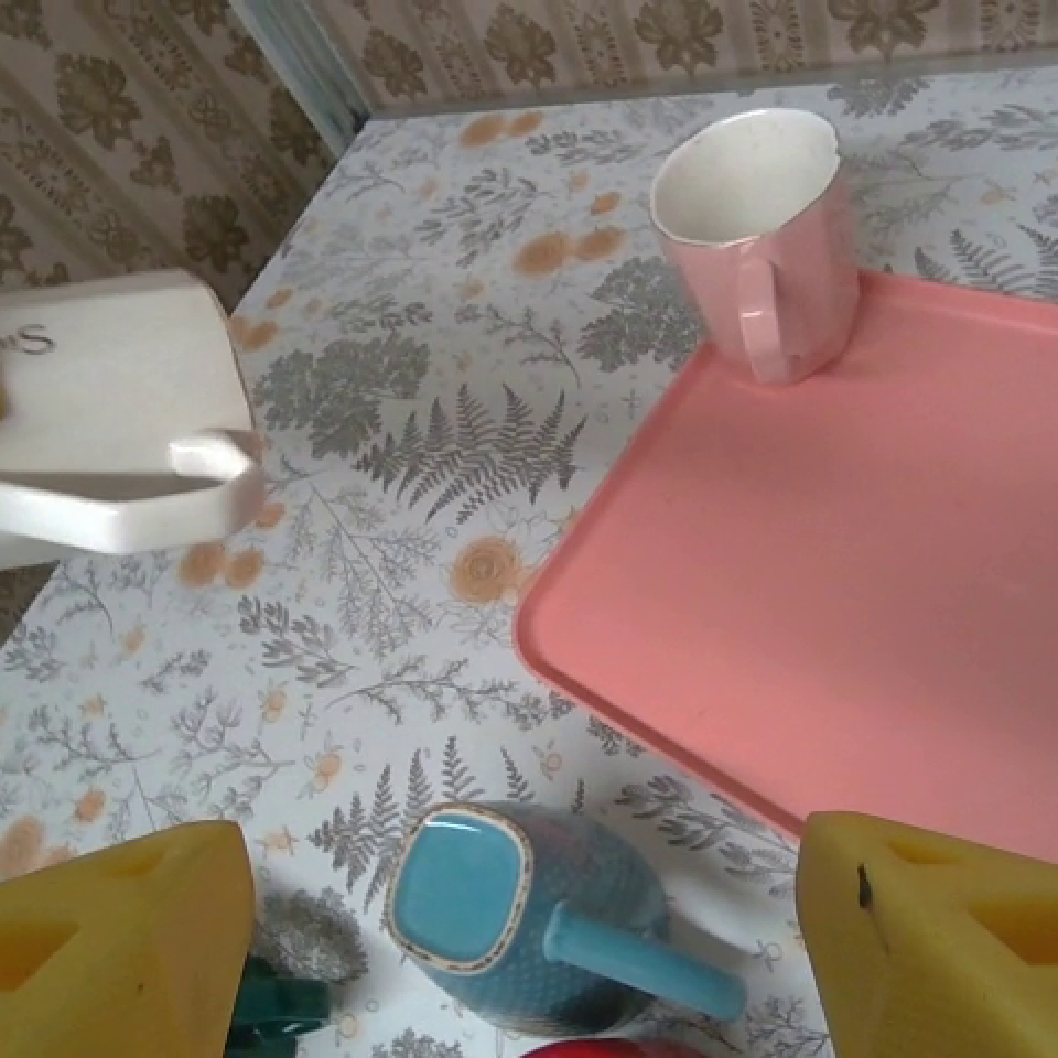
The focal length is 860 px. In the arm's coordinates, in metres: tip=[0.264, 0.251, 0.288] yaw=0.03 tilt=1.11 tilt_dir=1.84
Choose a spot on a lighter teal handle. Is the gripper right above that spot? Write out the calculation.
Lighter teal handle: pixel (583, 942)
Spot straight below the gripper: (849, 1039)
Error right in the image ≈ -0.063 m
Error up in the image ≈ 0.024 m
Image right, in the arm's axes = (cos(yaw), sin(yaw)) = (cos(0.03), sin(0.03)) = (1.000, 0.030)
Image up, in the arm's axes = (-sin(yaw), cos(yaw)) = (-0.030, 1.000)
Move = error right * image right + error up * image up = -0.063 * (1.000, 0.030) + 0.024 * (-0.030, 1.000) = (-0.064, 0.022) m
Target = tip + move = (0.264, 0.251) + (-0.064, 0.022) = (0.200, 0.273) m
Length of the move = sqrt((-0.064)^2 + 0.022^2) = 0.068 m
Lined up (within 0.02 m)? 0.068 >= 0.02, so no
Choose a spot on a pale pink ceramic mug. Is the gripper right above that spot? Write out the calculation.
Pale pink ceramic mug: pixel (750, 199)
Spot straight below the gripper: (849, 1039)
Error right in the image ≈ 0.043 m (as if seen from straight overhead; perspective puts the point's pixel left of the landing spot)
Error up in the image ≈ 0.332 m
Image right, in the arm's axes = (cos(yaw), sin(yaw)) = (cos(0.03), sin(0.03)) = (1.000, 0.030)
Image up, in the arm's axes = (-sin(yaw), cos(yaw)) = (-0.030, 1.000)
Move = error right * image right + error up * image up = 0.043 * (1.000, 0.030) + 0.332 * (-0.030, 1.000) = (0.033, 0.333) m
Target = tip + move = (0.264, 0.251) + (0.033, 0.333) = (0.297, 0.584) m
Length of the move = sqrt(0.033^2 + 0.333^2) = 0.335 m
Lined up (within 0.02 m)? 0.335 >= 0.02, so no
